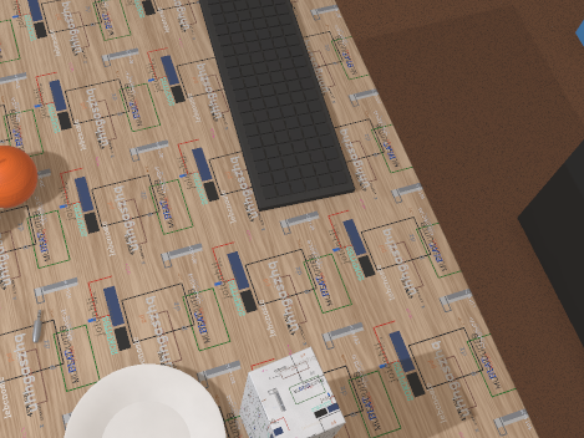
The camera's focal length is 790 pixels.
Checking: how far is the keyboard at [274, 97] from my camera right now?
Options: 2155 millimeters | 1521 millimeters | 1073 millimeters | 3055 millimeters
1073 millimeters
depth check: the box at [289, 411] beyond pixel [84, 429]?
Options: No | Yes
No
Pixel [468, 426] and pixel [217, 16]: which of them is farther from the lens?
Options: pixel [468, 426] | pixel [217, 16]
pixel [217, 16]
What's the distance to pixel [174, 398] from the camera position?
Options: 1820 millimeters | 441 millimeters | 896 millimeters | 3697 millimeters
896 millimeters
